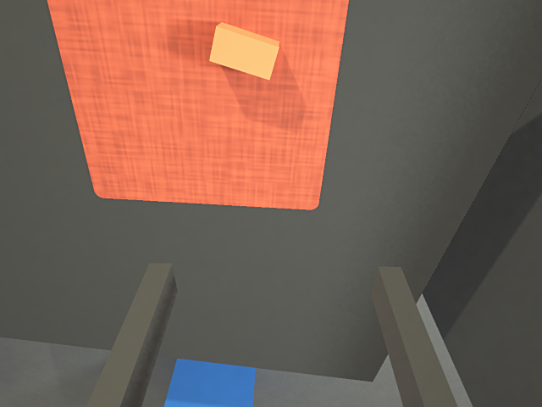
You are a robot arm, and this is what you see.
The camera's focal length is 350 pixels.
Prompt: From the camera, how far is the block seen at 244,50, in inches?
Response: 13.1 inches.

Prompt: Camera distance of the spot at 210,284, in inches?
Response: 21.6 inches.

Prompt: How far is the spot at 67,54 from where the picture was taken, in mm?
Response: 372 millimeters.

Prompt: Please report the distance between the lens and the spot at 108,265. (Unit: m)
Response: 0.532 meters.

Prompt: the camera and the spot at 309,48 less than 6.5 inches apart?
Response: No.

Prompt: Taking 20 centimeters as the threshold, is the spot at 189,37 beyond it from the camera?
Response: Yes.

